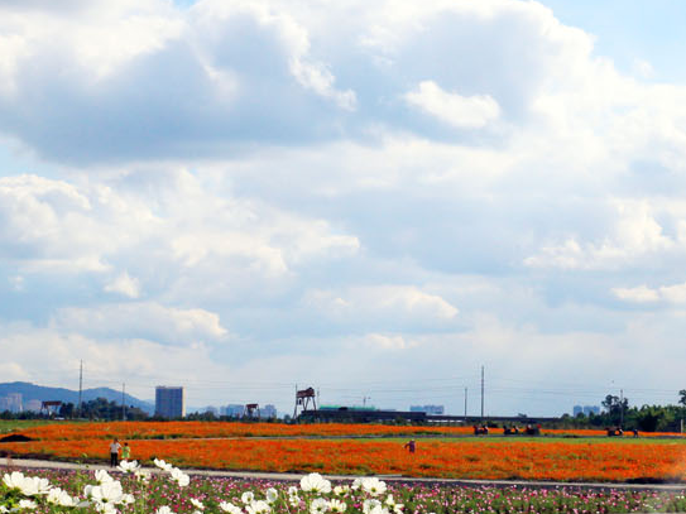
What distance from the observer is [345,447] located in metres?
25.7

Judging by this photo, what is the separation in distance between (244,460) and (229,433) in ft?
53.4

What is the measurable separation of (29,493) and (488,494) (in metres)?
12.6

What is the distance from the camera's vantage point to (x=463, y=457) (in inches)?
897

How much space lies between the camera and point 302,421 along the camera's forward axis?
2097 inches

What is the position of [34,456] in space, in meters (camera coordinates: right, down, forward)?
(-7.38, 4.88, 26.83)

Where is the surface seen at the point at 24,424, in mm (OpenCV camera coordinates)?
(-13995, 7567, 49375)

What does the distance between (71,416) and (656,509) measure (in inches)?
2394

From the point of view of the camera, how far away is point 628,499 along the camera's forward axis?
53.0ft

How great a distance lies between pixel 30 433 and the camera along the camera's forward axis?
35.6 metres

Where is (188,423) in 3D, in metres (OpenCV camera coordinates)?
(-6.37, 7.10, 46.02)

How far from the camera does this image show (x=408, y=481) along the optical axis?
18990 mm

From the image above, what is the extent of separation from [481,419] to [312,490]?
53.7m

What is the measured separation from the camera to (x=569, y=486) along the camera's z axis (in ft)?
61.4

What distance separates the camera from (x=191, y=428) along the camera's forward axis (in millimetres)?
42069

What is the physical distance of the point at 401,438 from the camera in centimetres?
3746
